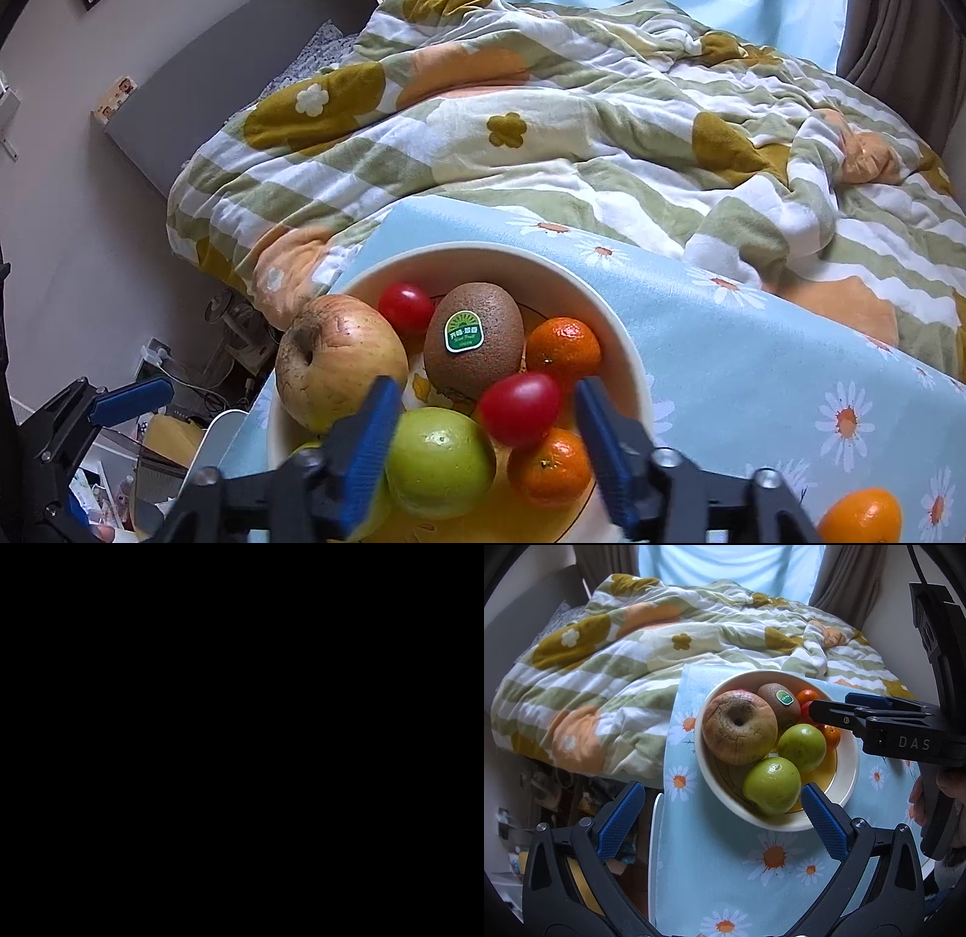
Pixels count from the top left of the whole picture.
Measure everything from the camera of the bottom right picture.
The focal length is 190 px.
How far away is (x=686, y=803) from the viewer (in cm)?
17.8

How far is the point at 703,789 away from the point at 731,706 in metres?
0.091

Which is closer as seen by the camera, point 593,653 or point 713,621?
point 593,653

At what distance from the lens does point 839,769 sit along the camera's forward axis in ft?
0.639

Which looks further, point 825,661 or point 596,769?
point 825,661

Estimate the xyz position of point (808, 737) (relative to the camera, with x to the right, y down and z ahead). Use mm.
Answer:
(81, 7, 166)

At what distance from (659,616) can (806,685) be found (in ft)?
2.037

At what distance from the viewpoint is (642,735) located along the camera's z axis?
0.390 meters

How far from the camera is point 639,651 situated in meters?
0.498

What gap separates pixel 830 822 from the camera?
0.230 ft

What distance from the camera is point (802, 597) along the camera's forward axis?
3.586ft

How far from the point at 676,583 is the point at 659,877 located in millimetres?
1532

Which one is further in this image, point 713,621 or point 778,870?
point 713,621

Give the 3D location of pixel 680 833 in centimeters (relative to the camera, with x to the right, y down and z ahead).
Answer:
(-4.3, 10.4, 16.0)

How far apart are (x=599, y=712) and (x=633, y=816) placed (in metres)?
0.476

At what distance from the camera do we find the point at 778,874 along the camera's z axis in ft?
0.470

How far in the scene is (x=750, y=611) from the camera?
79.4 cm
